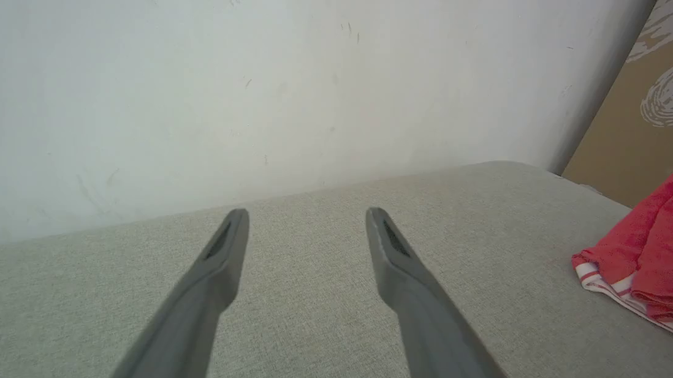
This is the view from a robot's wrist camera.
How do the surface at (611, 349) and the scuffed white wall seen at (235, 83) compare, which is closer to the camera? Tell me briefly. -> Looks like the surface at (611, 349).
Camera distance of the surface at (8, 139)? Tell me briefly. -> Its depth is about 12.7 inches.
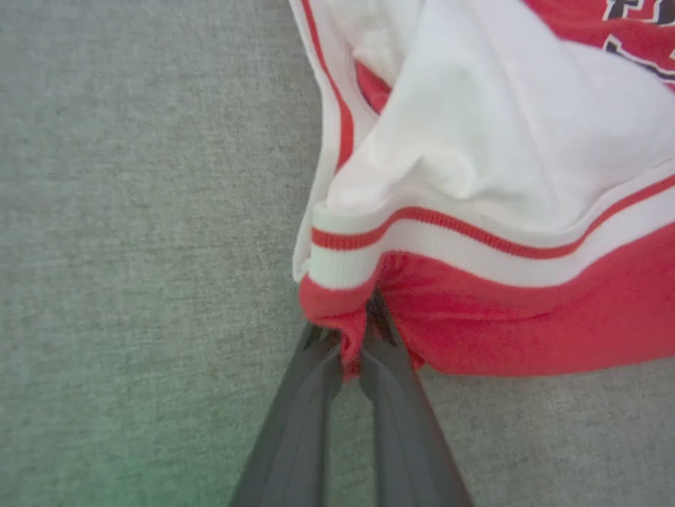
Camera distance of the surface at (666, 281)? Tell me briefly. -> Its depth is about 4.4 inches.
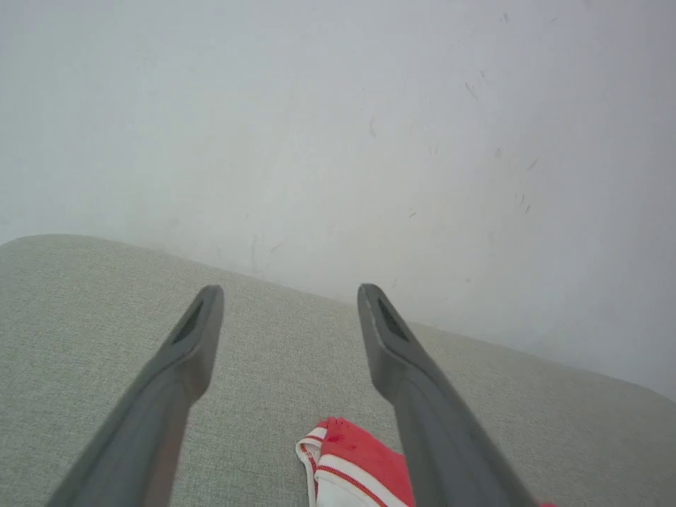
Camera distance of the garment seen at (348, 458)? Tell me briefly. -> Its depth is about 9.1 inches.
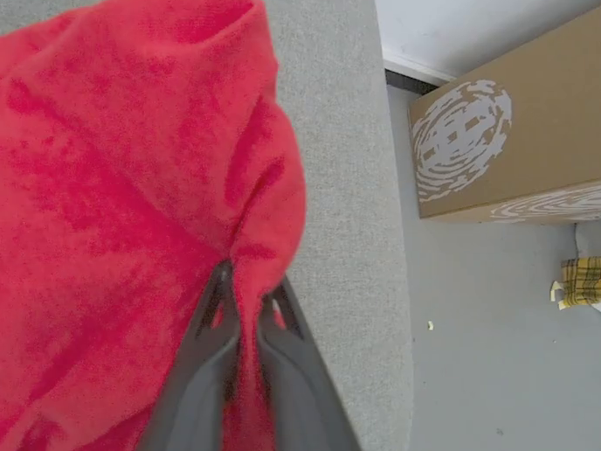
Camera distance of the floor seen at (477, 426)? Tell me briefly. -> Its depth is about 33.7 inches.
